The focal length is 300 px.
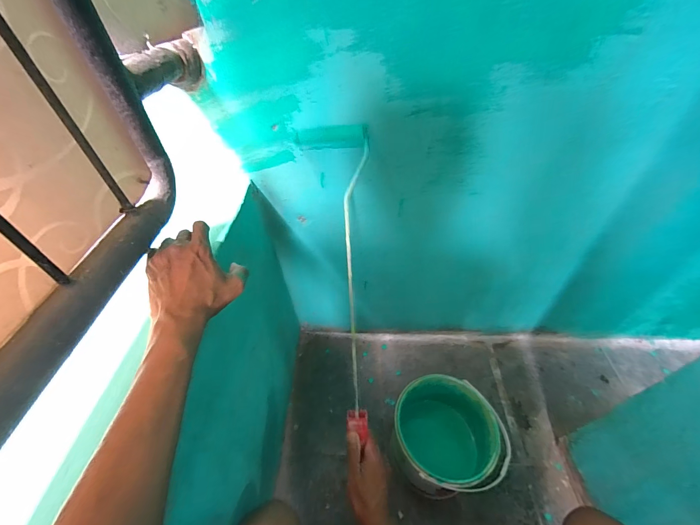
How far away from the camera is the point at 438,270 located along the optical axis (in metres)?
0.720

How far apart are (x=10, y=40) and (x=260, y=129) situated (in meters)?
0.293

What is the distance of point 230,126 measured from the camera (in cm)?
48.3

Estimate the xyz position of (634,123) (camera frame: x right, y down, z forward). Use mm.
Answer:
(434, -212, 458)

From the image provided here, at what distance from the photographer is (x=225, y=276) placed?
0.357m

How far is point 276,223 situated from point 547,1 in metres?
0.526

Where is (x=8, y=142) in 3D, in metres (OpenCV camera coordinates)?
(-0.256, -0.090, 0.225)

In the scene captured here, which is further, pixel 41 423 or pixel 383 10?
pixel 383 10

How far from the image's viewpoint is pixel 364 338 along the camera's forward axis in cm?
90.6

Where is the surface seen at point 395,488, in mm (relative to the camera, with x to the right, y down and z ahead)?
(98, 491, 651)

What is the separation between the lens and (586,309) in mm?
781

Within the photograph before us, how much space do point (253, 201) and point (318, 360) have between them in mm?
510

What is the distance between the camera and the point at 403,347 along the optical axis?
85.4 cm

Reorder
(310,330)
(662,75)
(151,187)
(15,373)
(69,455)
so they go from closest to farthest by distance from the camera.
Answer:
1. (15,373)
2. (69,455)
3. (151,187)
4. (662,75)
5. (310,330)

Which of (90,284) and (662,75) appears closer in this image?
(90,284)

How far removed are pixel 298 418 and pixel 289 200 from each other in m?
0.536

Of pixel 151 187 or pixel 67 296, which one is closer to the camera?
pixel 67 296

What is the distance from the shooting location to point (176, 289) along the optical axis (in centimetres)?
31.6

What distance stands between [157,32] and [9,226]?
0.978 feet

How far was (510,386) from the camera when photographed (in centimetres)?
78.5

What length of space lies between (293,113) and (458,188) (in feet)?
1.020

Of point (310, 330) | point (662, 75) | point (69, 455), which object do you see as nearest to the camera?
point (69, 455)

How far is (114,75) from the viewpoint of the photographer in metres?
0.297
